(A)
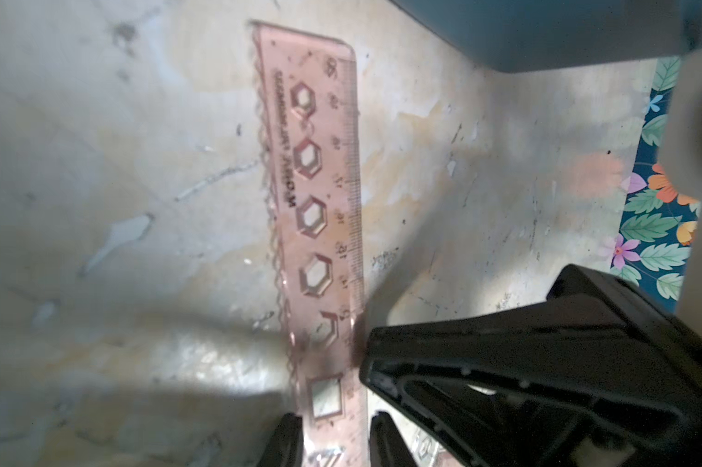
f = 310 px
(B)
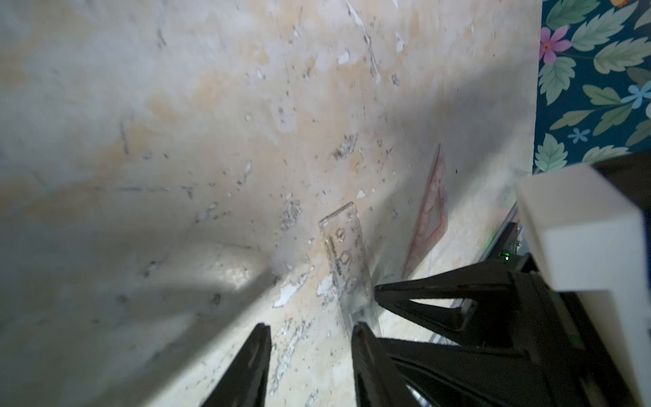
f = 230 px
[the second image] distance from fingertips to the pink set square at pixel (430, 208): 0.17 m
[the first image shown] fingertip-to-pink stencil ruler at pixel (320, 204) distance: 0.06 m
